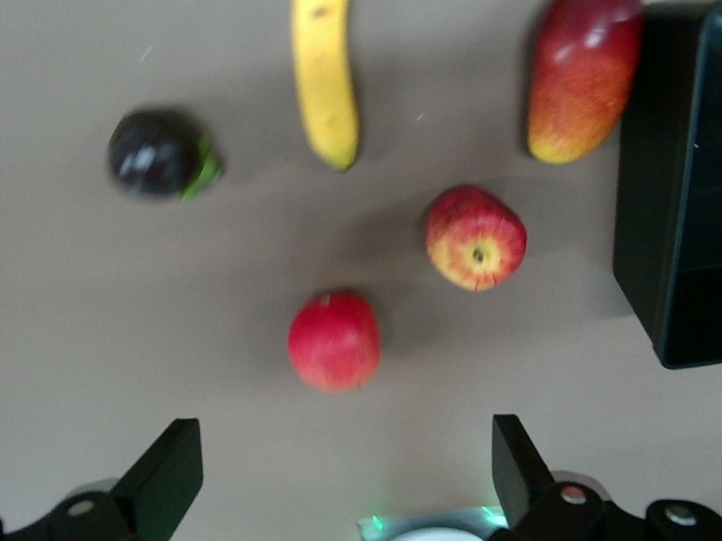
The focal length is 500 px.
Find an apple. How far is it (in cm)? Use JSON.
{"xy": [476, 239], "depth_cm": 34.0}
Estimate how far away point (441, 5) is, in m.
0.323
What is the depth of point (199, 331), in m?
0.447
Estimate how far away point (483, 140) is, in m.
0.368
